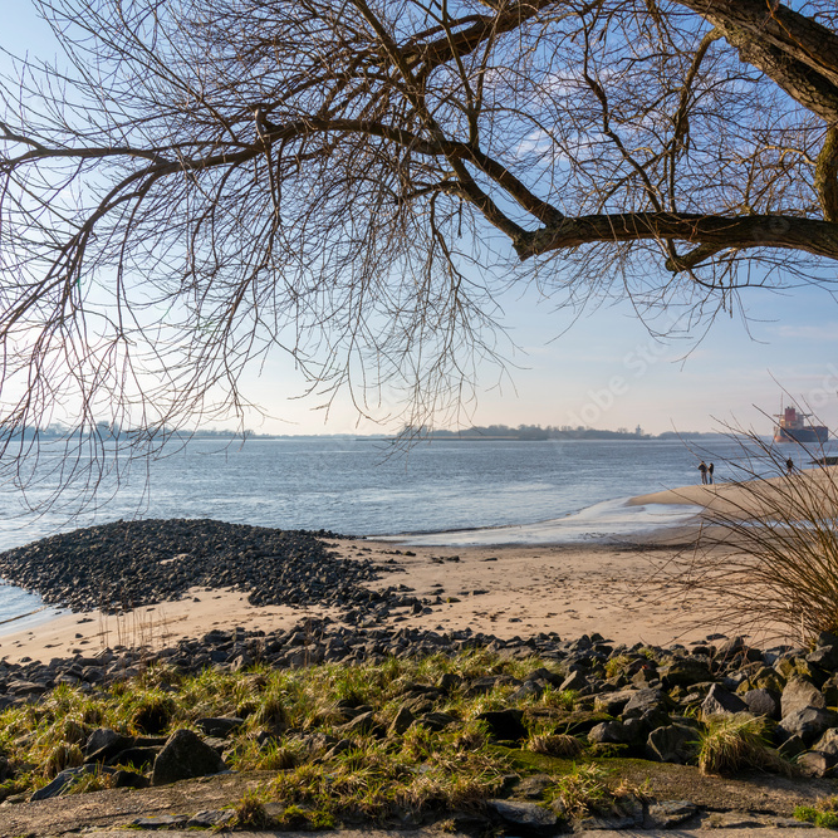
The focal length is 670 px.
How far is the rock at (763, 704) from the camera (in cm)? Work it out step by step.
Edge pixels: (745, 702), (778, 702)
Actual size ≈ 19.9 cm
Size in pixels = 778 - 745 = 33 px
Depth = focal length * actual size / size in pixels = 670 * 19.9 / 33 = 404.0 cm
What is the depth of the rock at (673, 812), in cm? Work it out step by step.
Edge pixels: (646, 813), (697, 812)
Actual size ≈ 22.4 cm
Size in pixels = sqrt((697 - 646)^2 + (813 - 812)^2) = 51 px
Depth = focal length * actual size / size in pixels = 670 * 22.4 / 51 = 294.3 cm
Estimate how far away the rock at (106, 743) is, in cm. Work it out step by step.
Edge pixels: (84, 761), (129, 735)
Actual size ≈ 30.2 cm
Size in pixels = sqrt((129 - 84)^2 + (761 - 735)^2) = 52 px
Depth = focal length * actual size / size in pixels = 670 * 30.2 / 52 = 389.1 cm
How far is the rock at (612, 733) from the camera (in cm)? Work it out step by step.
Edge pixels: (587, 735), (631, 736)
Actual size ≈ 24.3 cm
Size in pixels = sqrt((631 - 587)^2 + (736 - 735)^2) = 44 px
Depth = focal length * actual size / size in pixels = 670 * 24.3 / 44 = 370.0 cm
